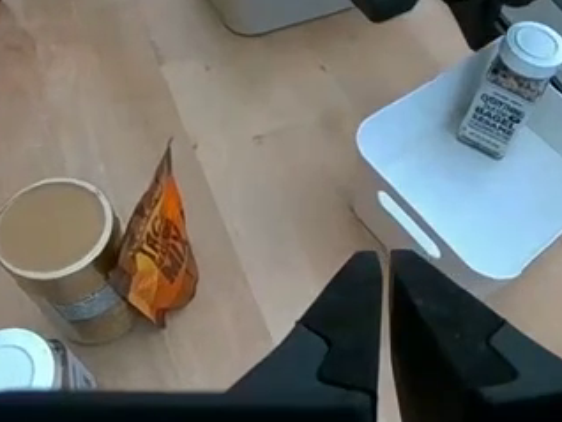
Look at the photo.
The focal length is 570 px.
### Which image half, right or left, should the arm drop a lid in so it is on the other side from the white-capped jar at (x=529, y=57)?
left

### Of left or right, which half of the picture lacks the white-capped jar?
left

